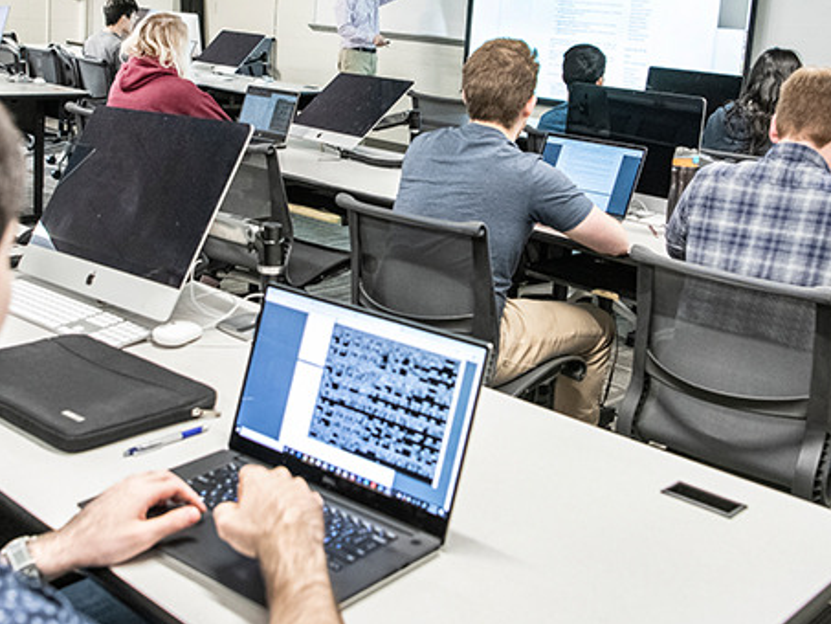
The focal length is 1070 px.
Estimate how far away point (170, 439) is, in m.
1.505
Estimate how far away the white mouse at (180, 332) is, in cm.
191.1
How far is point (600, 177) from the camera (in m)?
3.527
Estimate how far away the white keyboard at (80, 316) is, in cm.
201.6
